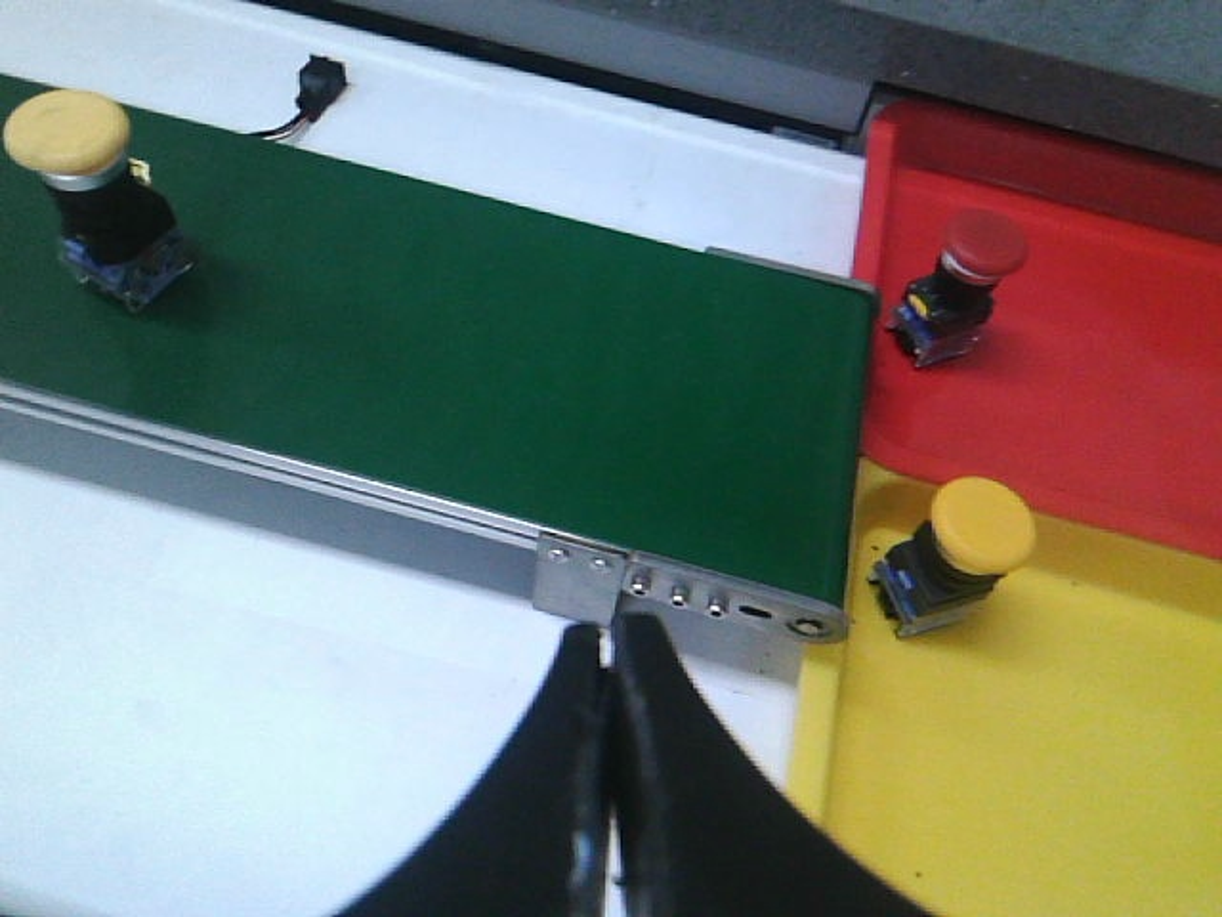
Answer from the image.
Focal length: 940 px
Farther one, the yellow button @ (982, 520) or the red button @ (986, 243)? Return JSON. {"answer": "red button"}
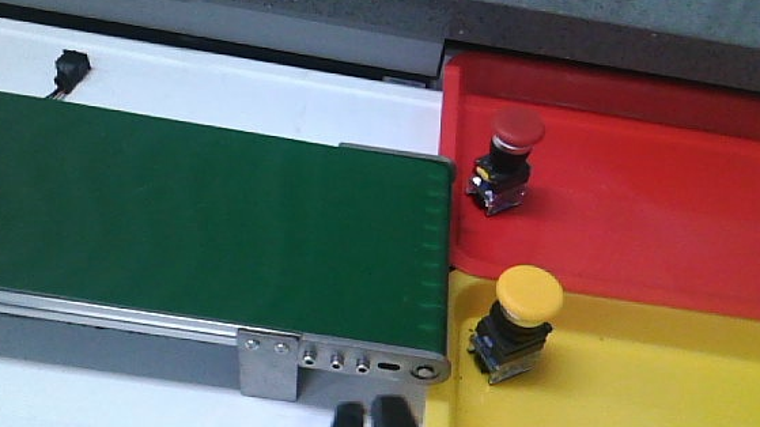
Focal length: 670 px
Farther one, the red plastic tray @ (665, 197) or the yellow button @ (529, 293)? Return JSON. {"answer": "red plastic tray"}
